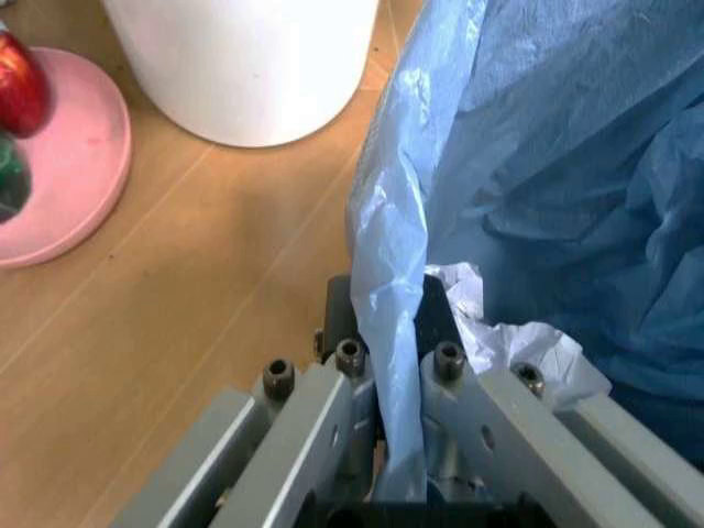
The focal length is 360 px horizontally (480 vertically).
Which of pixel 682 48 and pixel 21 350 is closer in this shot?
pixel 682 48

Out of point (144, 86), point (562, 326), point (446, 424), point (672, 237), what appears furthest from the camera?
point (144, 86)

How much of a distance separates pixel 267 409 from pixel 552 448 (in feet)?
0.202

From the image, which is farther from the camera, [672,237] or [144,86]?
[144,86]

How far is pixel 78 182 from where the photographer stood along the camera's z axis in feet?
1.338

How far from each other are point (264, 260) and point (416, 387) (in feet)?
1.179

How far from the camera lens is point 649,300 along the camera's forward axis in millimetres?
194

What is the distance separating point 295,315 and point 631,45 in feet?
1.123

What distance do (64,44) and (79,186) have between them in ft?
0.565

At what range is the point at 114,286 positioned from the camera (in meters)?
0.389

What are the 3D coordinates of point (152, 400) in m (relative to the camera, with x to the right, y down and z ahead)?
(-0.203, 0.105, 0.366)

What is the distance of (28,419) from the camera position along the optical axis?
1.119 feet

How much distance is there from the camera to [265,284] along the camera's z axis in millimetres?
422

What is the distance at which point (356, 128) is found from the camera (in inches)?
20.00

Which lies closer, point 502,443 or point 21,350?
point 502,443

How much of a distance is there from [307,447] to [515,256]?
8.71 inches

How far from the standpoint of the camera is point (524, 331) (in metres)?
0.237

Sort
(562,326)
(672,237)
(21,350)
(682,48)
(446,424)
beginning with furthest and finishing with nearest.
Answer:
(21,350) > (562,326) > (672,237) > (682,48) > (446,424)

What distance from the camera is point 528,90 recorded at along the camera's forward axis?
17.0 cm

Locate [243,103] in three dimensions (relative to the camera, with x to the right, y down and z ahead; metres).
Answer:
(-0.121, -0.139, 0.410)

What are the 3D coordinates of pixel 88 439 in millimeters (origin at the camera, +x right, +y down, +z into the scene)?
(-255, 128, 346)

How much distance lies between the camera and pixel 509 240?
244mm

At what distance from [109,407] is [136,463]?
0.051 meters
